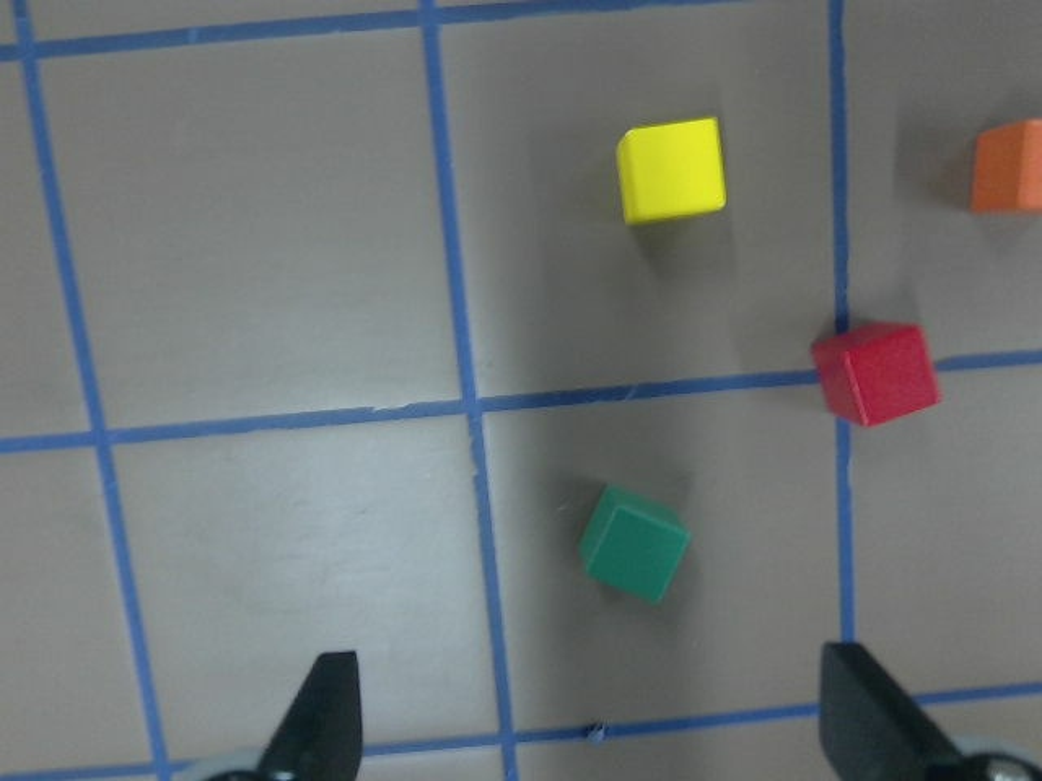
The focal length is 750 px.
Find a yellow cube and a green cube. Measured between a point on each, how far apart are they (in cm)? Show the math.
Yellow cube: at (671, 163), depth: about 41.7 cm
Green cube: at (635, 537), depth: about 45.0 cm
Gap in the image plane: about 21.4 cm
Depth gap = 45.0 - 41.7 = 3.3 cm
Distance = sqrt(gap in the image plane^2 + depth gap^2) = sqrt(21.4^2 + 3.3^2) = 21.7 cm
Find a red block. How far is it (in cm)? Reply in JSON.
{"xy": [876, 375], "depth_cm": 44.0}
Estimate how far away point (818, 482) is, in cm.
50.2
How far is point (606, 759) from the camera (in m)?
0.53
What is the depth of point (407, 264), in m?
0.47
